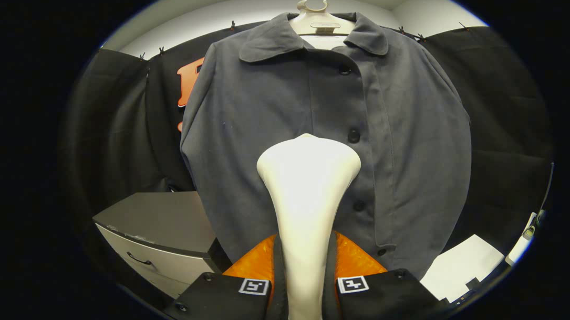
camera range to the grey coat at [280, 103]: 199 mm
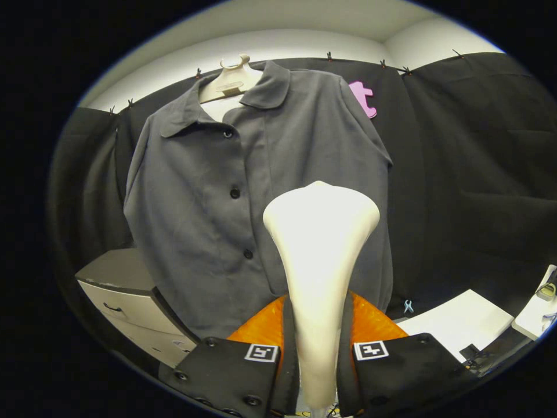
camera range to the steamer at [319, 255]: 127 mm
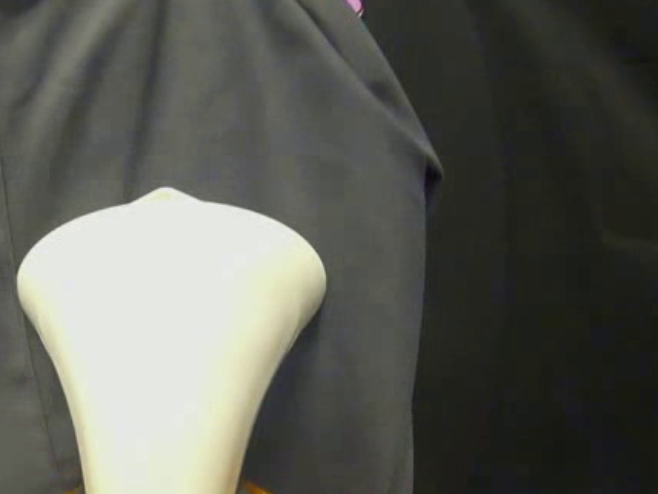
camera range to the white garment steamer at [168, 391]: 118 mm
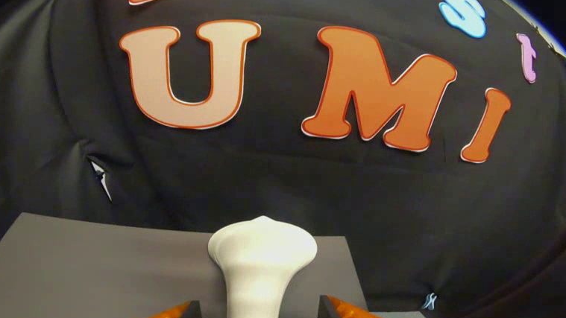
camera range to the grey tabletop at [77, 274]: 170 mm
